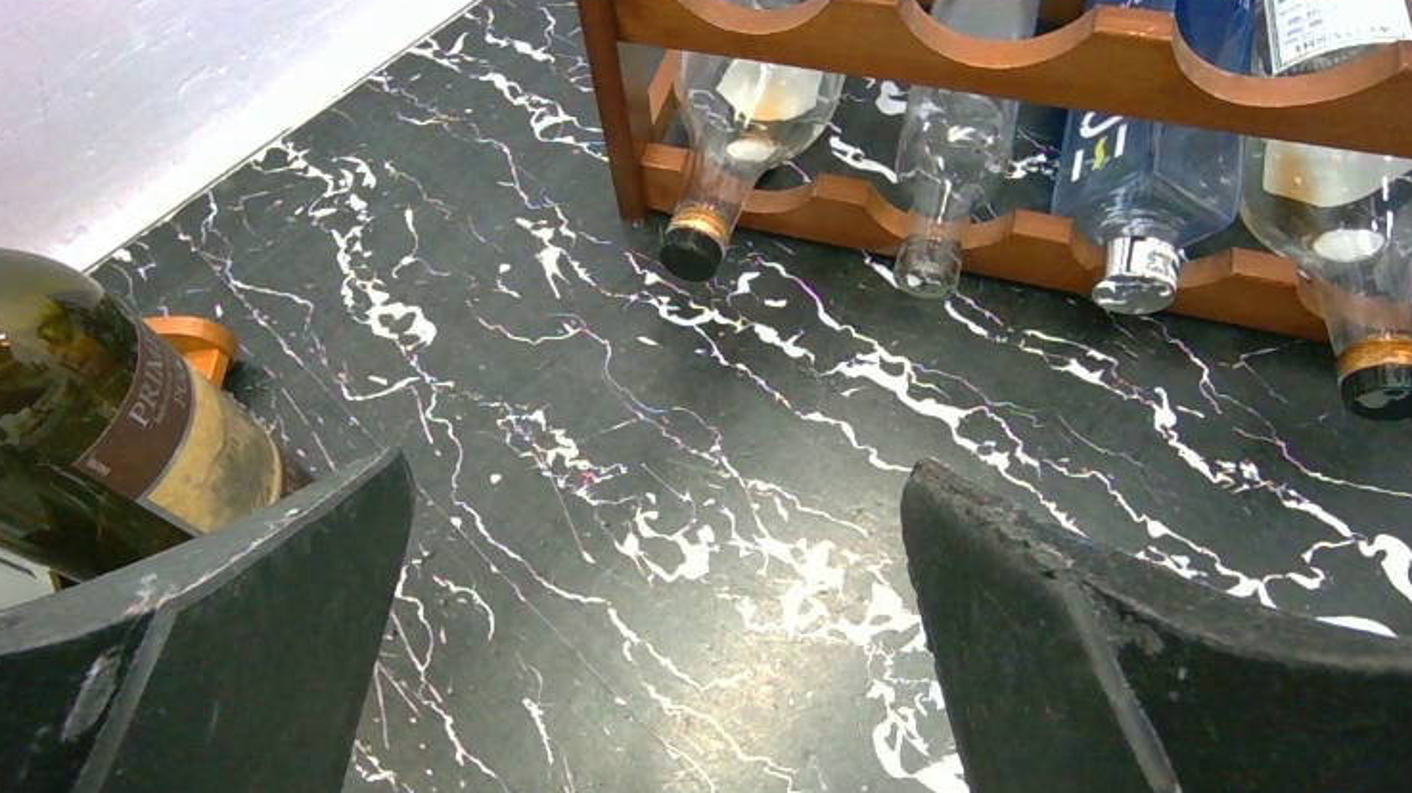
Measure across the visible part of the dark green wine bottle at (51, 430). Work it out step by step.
Actual span: about 7.2 cm
Opposite edges: (0, 544), (112, 298)
Apparent span = sqrt((112 - 0)^2 + (544 - 298)^2) = 270 px
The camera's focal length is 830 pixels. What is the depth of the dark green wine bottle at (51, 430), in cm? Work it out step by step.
Distance from the camera = focal length * actual span / apparent span = 830 * 7.2 / 270 = 22.1 cm
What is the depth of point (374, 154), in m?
0.51
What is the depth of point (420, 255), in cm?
46.8
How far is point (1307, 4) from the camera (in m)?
0.39
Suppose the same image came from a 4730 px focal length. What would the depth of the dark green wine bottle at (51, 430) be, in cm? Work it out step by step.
Distance from the camera = focal length * actual span / apparent span = 4730 * 7.2 / 270 = 126.1 cm
